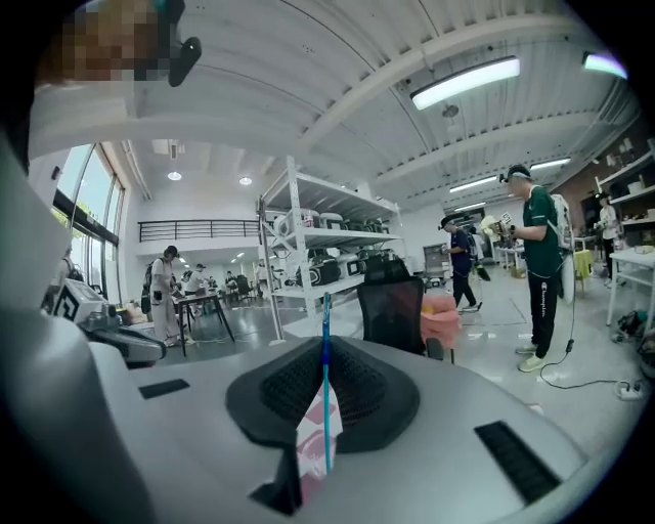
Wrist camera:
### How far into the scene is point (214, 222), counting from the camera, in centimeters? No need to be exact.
574 cm

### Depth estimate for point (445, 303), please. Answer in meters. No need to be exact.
1.48 m

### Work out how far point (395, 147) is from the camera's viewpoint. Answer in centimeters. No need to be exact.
216 cm

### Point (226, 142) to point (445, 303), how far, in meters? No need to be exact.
3.10 m

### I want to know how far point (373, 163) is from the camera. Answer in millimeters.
2620 mm

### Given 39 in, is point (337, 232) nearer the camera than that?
No

